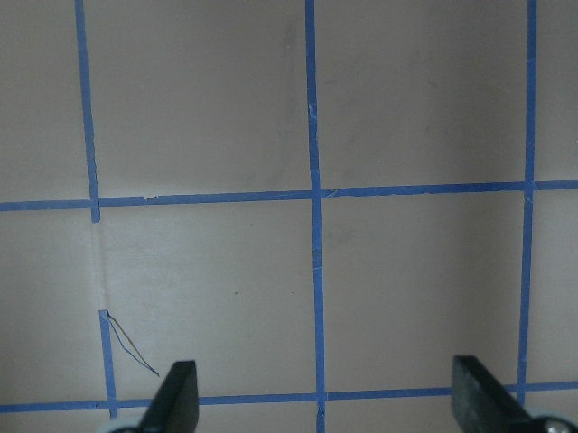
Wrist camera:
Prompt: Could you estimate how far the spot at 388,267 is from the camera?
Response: 48.1 centimetres

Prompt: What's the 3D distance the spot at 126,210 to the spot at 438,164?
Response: 35.1 centimetres

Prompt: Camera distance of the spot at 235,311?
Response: 48.6 centimetres

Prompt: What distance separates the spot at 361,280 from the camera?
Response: 48.3 centimetres

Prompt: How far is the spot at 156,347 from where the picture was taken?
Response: 49.1 centimetres

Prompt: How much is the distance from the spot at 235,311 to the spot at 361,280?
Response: 15.0 centimetres

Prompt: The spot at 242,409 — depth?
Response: 50.2 centimetres

